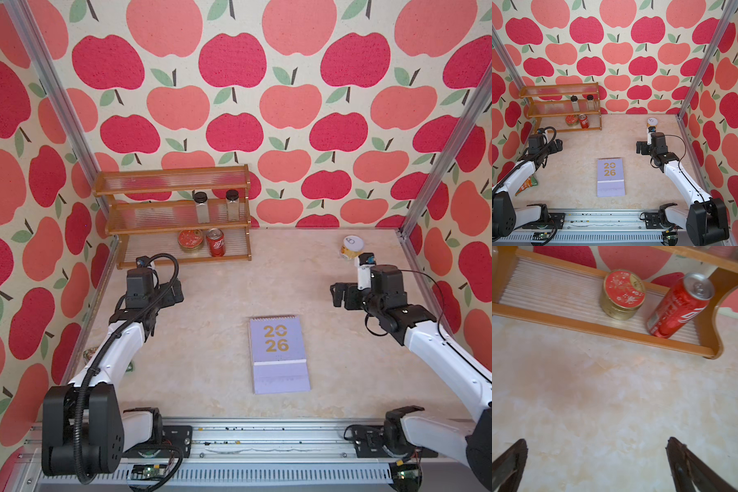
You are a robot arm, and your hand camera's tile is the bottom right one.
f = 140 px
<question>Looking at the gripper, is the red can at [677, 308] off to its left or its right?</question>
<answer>right</answer>
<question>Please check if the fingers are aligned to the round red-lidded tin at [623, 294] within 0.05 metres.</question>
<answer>no</answer>
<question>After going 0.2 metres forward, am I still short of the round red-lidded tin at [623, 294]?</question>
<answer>yes</answer>
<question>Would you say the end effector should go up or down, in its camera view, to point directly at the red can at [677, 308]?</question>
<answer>up</answer>
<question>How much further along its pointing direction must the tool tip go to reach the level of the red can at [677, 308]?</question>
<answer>0.190 metres</answer>
